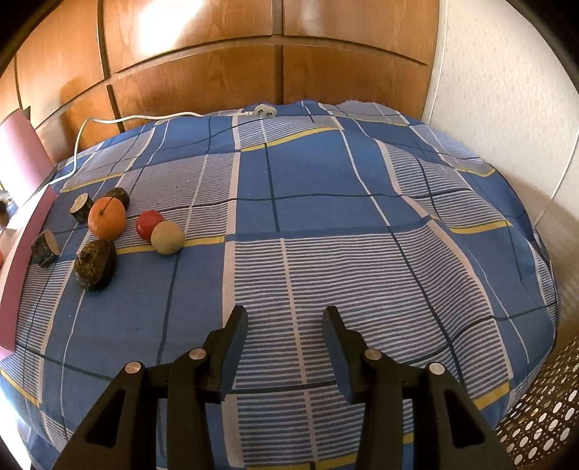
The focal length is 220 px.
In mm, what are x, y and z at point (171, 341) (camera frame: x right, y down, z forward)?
(-66, 52, 112)

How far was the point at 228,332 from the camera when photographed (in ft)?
0.28

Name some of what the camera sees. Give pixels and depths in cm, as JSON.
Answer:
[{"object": "blue bedspread", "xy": [326, 181], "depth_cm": 21.6}]

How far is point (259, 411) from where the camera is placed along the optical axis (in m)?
0.09

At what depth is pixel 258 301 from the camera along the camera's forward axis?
0.430 ft

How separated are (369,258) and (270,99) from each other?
431mm

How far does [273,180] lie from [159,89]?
15.68 inches

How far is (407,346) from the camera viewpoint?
0.11m

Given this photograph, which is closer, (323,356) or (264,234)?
(323,356)

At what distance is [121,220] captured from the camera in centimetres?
16.2

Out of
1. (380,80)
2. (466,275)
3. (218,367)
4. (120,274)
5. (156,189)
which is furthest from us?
(380,80)

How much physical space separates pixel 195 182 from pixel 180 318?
0.511 ft

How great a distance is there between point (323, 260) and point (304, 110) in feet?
1.16

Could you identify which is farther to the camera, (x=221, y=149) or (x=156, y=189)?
(x=221, y=149)

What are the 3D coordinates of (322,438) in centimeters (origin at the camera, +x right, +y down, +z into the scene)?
(1.8, 8.9, 7.8)

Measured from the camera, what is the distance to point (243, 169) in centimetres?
23.0

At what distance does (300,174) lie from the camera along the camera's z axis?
224 mm

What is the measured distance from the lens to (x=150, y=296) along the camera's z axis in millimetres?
131
